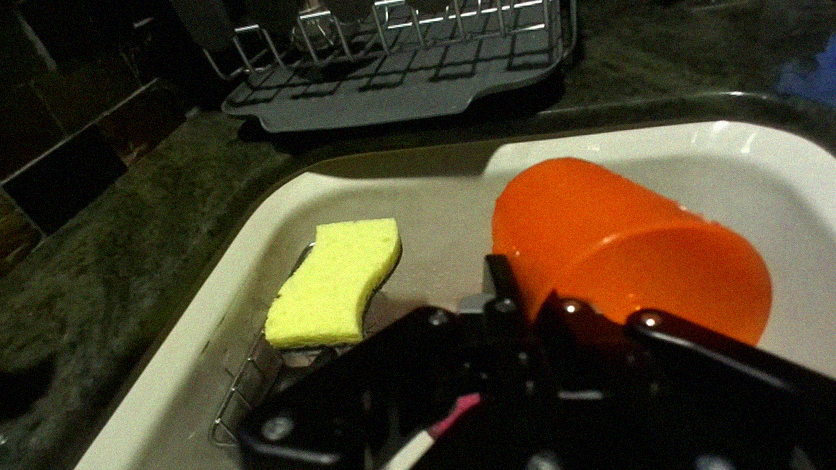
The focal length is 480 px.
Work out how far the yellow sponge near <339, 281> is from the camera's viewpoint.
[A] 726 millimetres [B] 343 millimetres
B

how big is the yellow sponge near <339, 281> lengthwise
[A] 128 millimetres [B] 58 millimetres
A

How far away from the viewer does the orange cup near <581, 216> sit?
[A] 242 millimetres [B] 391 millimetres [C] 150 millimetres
C

